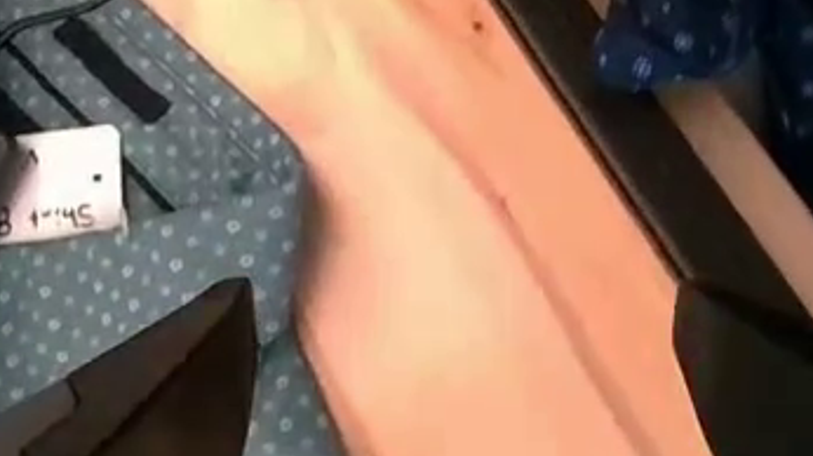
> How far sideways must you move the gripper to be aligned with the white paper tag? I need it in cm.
Close to 11.9 centimeters left.
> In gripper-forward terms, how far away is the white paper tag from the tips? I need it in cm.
Approx. 12.8 centimeters.
